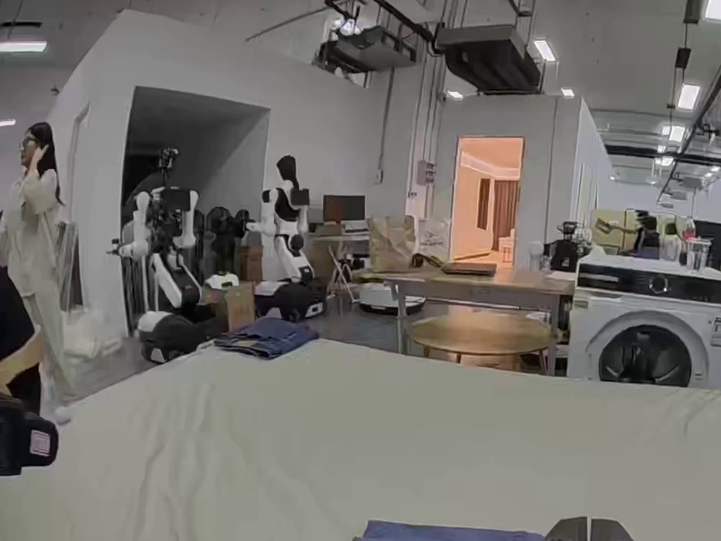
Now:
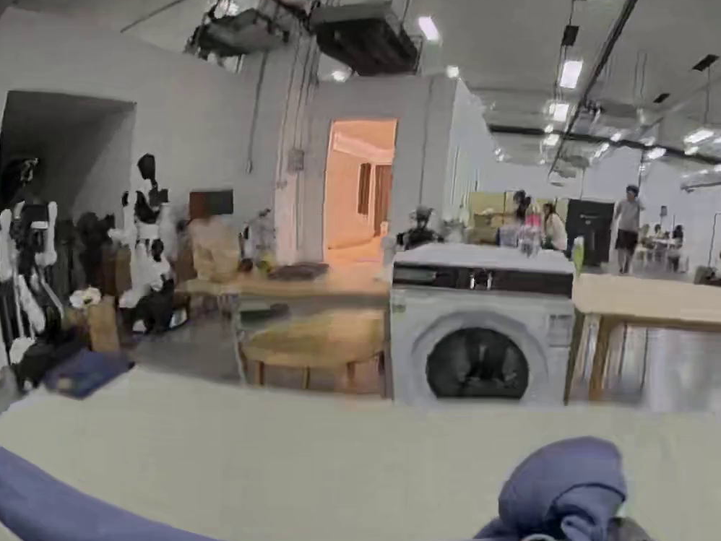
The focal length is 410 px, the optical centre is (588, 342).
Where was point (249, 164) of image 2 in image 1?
[379, 173]
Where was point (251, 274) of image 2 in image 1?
[422, 268]
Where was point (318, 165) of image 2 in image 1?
[446, 178]
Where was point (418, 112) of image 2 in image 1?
[544, 131]
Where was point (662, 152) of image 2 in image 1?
out of view
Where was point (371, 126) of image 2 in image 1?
[497, 143]
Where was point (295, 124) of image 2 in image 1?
[424, 138]
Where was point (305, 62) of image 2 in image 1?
[432, 80]
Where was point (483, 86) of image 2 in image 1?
[600, 107]
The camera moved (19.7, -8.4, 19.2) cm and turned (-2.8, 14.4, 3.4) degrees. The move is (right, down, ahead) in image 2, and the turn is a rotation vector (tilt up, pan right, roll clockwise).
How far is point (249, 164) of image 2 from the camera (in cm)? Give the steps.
Same point in image 1: (379, 173)
Lens distortion: too large to triangulate
Depth by eye ≈ 410.3 cm
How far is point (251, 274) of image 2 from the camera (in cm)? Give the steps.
Same point in image 1: (422, 268)
Lens distortion: too large to triangulate
Depth by eye ≈ 129.4 cm
